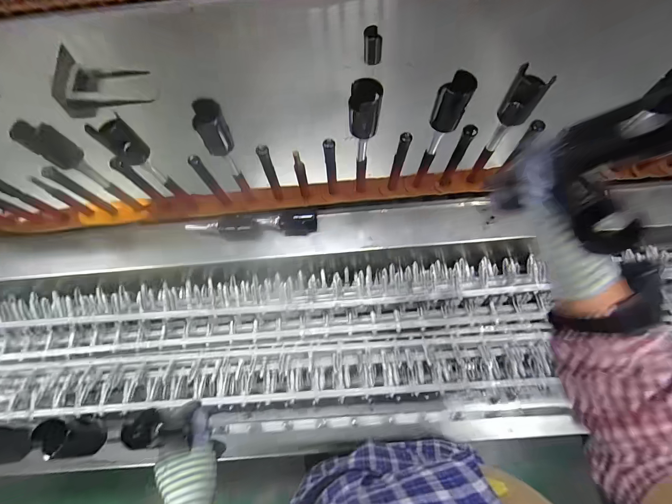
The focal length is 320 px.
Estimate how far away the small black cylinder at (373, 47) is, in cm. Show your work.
Opposite edges: (372, 25), (373, 65)
Physical span ≈ 9.2 cm
Span in the image = √((373 - 372)² + (65 - 25)²) = 40 px
Distance = focal length × physical span / span in the image = 320 × 9.2 / 40 = 73.6 cm
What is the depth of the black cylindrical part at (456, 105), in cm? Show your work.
Opposite edges: (466, 70), (435, 131)
Physical span ≈ 8.9 cm
Span in the image = √((466 - 435)² + (131 - 70)²) = 68 px
Distance = focal length × physical span / span in the image = 320 × 8.9 / 68 = 41.9 cm
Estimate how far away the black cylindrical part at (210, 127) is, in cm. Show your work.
Opposite edges: (199, 98), (222, 156)
Physical span ≈ 8.4 cm
Span in the image = √((222 - 199)² + (156 - 98)²) = 62 px
Distance = focal length × physical span / span in the image = 320 × 8.4 / 62 = 43.4 cm
